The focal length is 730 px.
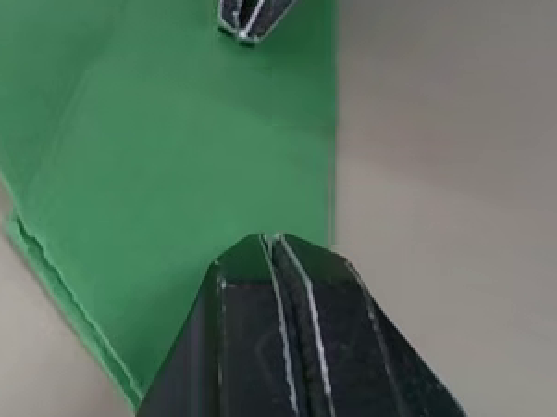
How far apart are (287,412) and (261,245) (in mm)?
34

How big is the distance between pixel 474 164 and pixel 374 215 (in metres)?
0.026

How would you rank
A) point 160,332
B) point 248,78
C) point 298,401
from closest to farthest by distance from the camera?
1. point 298,401
2. point 160,332
3. point 248,78

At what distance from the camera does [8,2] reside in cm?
11.9

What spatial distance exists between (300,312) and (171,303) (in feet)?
0.092

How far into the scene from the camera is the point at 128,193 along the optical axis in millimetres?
105

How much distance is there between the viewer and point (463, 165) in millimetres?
135

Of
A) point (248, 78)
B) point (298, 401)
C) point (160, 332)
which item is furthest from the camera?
point (248, 78)

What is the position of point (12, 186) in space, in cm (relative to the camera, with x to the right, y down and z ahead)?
(-3.9, -0.3, 10.4)

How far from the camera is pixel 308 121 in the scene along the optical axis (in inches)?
4.98

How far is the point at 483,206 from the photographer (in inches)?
5.19

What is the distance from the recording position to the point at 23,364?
0.093 metres

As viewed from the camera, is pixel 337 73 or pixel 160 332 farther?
pixel 337 73

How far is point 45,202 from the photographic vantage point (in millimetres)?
103

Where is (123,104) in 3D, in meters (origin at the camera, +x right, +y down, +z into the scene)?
(-0.025, -0.017, 0.115)

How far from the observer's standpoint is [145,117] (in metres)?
0.115

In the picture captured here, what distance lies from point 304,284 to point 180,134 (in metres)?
0.046

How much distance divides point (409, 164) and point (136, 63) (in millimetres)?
50

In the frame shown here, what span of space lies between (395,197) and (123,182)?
0.047 meters

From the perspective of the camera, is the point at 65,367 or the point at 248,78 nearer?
the point at 65,367

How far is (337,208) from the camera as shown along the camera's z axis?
0.393 ft

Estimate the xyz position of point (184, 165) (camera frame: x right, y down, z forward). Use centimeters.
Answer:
(-1.5, -0.7, 11.1)

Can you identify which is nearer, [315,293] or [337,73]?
[315,293]
